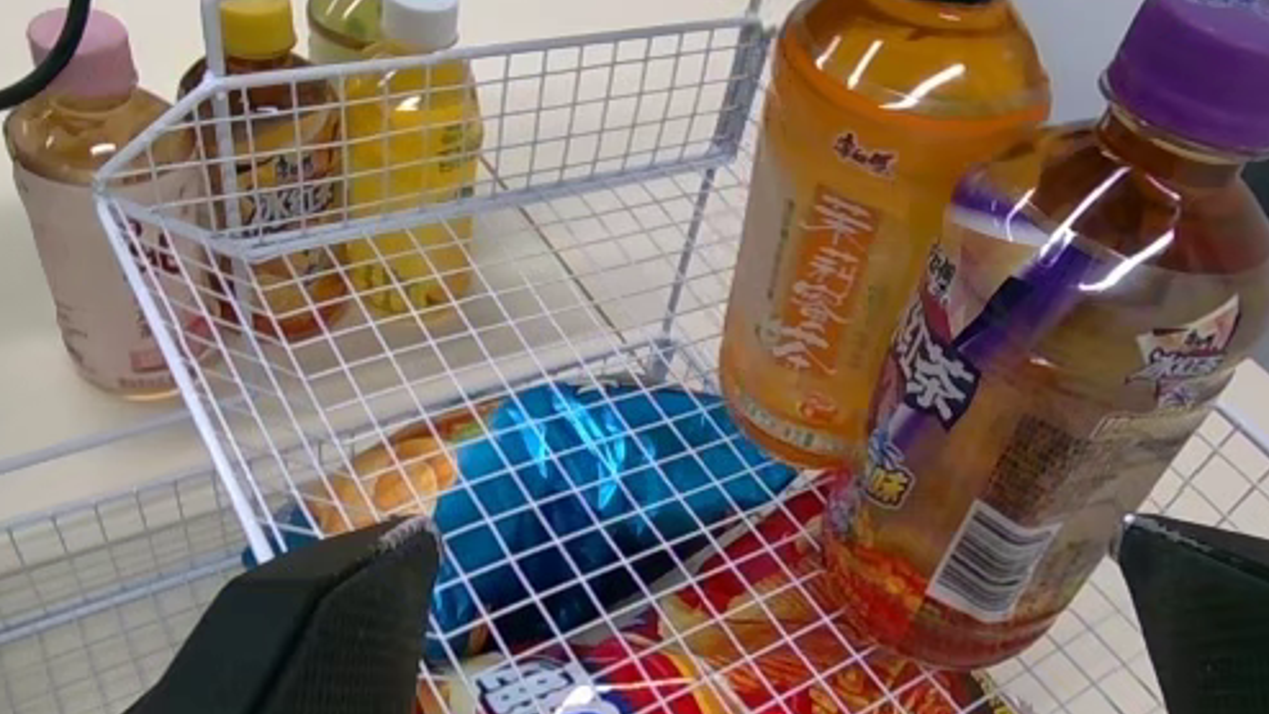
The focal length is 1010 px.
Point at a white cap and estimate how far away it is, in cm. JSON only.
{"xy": [422, 11], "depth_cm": 40.8}
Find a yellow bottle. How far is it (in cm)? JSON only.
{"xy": [409, 116], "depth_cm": 41.9}
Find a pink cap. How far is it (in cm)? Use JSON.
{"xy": [101, 70], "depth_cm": 34.4}
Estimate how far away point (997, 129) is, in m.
0.217
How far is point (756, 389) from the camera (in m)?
0.292
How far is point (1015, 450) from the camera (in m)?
0.211
